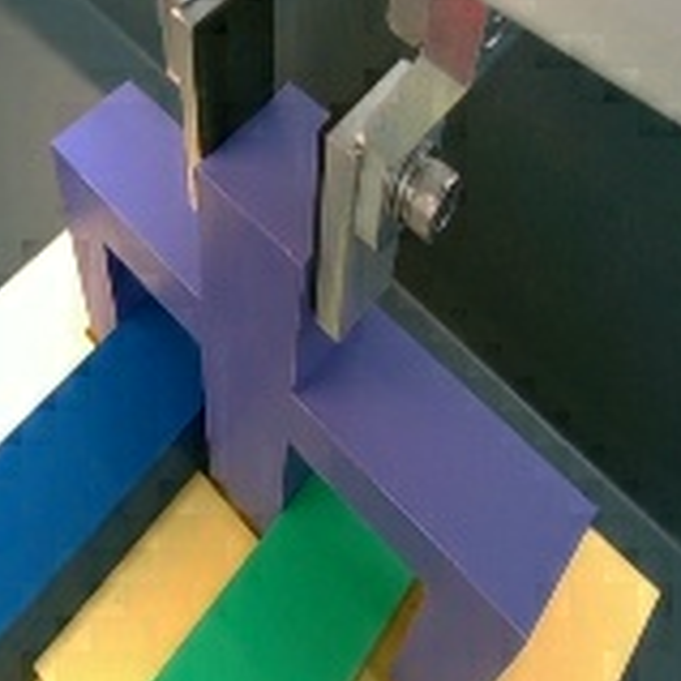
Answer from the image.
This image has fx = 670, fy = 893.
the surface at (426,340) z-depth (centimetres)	33.0
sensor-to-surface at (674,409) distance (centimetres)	28.0
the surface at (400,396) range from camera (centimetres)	16.6
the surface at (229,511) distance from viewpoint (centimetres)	21.7
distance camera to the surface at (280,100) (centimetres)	15.8
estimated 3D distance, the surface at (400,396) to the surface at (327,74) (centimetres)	18.9
